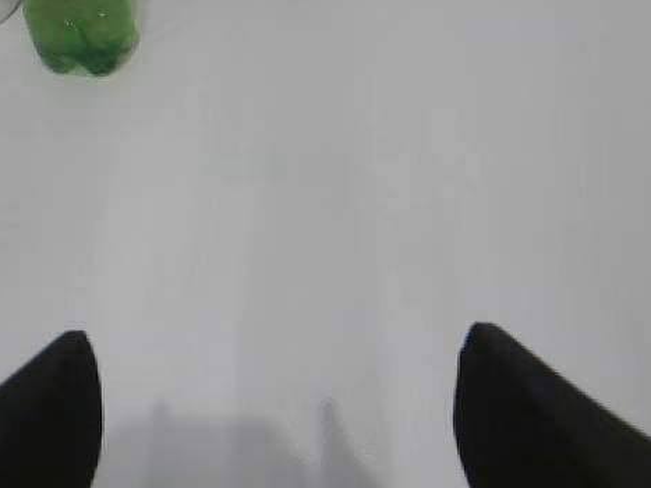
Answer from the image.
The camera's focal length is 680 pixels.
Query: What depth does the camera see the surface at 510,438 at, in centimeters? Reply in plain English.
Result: The surface at 510,438 has a depth from the camera of 9.9 cm.
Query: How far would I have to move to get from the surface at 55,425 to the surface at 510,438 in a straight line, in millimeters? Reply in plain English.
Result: The Euclidean distance from the surface at 55,425 to the surface at 510,438 measures 65 mm.
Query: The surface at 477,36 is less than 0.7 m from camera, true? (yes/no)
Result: yes
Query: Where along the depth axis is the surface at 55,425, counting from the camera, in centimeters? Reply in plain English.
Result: Measured from the camera, the surface at 55,425 is 9.7 cm away.
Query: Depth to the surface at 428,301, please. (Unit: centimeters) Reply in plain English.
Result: Along the camera's viewing axis, the surface at 428,301 is 28.1 cm out.
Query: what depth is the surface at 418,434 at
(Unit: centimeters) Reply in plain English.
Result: Seen from the camera, the surface at 418,434 lies at a depth of 25.0 cm.
